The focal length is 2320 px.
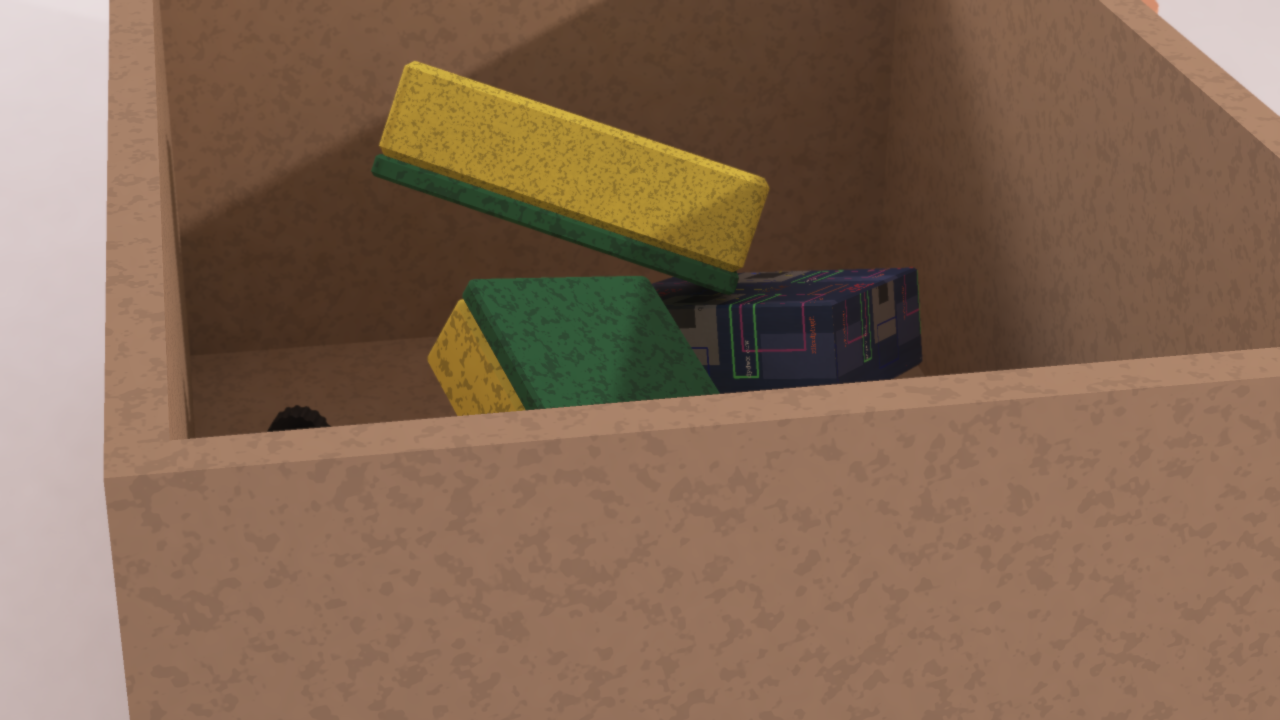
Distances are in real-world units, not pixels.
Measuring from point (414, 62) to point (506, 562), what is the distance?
0.778 feet

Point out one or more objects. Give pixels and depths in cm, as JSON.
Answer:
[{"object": "sponge", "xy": [570, 177], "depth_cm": 60.6}]

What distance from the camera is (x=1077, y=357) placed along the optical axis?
63.3cm

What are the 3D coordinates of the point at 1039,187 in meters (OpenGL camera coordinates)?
(0.112, 0.048, -0.651)

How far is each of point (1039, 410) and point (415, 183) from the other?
244 mm

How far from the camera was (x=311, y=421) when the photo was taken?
2.304 ft

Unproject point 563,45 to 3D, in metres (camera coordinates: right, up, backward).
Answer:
(-0.025, 0.102, -0.753)

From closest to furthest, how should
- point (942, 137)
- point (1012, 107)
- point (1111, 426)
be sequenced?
1. point (1111, 426)
2. point (1012, 107)
3. point (942, 137)

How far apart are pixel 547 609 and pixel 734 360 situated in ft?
0.70

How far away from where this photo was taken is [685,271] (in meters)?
0.61

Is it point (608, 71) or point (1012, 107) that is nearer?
point (1012, 107)

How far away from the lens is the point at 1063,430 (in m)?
0.41

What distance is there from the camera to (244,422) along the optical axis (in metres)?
0.74

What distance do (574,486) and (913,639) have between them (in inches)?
2.91

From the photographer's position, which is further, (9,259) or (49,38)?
(49,38)

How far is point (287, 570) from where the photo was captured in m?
0.39

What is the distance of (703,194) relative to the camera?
60.5 cm

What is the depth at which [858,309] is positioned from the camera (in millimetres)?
621
